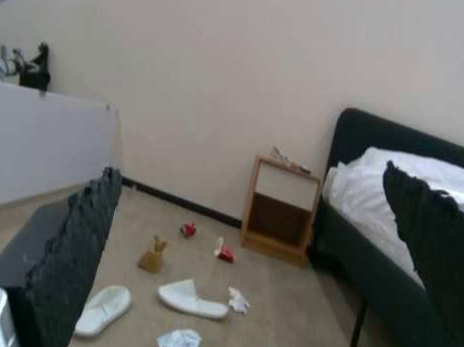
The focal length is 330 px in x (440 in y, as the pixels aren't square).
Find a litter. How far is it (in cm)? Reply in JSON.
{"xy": [178, 342], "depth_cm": 97.4}
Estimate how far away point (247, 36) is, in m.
2.283
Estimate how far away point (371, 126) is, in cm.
222.4
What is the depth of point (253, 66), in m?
2.299
